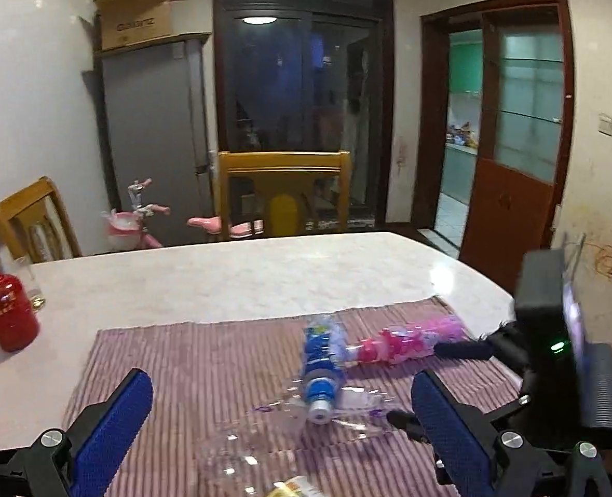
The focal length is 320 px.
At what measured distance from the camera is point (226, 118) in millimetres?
2364

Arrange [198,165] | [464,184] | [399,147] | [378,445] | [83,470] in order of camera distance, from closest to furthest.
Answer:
[83,470]
[378,445]
[198,165]
[399,147]
[464,184]

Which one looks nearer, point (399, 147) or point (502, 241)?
point (502, 241)

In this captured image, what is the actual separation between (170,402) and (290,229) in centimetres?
73.0

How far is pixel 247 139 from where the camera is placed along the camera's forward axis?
2.587 meters

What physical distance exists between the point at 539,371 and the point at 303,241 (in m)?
0.683

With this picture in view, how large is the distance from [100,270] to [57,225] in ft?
2.060

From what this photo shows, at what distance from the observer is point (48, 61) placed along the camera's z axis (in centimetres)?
86.7

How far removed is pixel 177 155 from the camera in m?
1.685

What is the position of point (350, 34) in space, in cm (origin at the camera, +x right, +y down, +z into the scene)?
(43.3, -192.3, 237.8)

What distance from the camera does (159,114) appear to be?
1558mm

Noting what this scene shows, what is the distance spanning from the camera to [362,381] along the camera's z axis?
1.265 ft

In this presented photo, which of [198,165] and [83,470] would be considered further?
[198,165]

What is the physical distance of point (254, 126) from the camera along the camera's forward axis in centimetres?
255.4

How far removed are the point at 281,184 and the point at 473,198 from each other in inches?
71.84

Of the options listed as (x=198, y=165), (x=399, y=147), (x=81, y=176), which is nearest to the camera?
(x=81, y=176)

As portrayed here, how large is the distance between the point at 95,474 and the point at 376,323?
18.94 inches

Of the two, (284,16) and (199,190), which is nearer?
(199,190)

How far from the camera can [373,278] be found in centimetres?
63.5

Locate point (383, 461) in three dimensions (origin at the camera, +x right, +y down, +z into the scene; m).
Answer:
(0.087, 0.221, 0.275)

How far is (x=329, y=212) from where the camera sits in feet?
3.390

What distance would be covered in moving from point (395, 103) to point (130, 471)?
3011 mm

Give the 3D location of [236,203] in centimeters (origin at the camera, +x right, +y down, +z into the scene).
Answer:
(-21.6, -14.6, 99.2)
